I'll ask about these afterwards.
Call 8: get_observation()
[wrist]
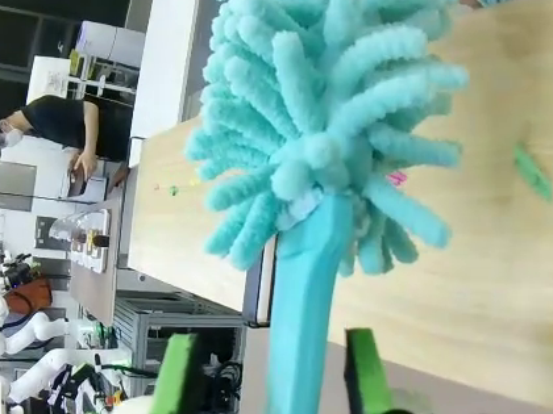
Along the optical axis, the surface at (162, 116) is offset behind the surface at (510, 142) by 1.475 meters.
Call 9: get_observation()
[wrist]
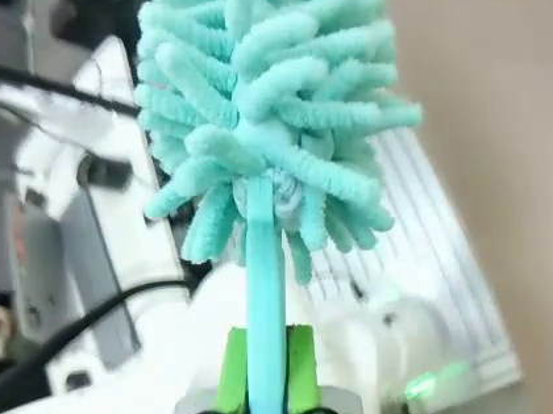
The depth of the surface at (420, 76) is 0.609 meters.
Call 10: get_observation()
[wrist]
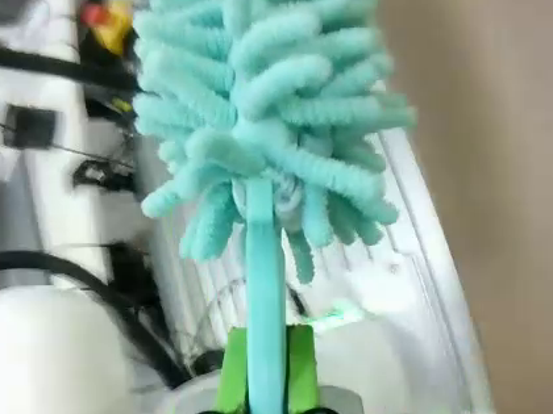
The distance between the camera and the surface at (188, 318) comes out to 0.700 meters.
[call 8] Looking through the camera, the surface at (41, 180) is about 5.973 meters away.
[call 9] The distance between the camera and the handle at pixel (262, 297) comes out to 0.114 meters.
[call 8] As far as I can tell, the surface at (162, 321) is 2.210 meters from the camera.
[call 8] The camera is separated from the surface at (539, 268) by 0.192 meters.
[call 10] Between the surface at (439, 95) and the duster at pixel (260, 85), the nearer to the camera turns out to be the duster at pixel (260, 85).
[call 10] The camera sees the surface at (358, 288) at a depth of 0.486 meters.
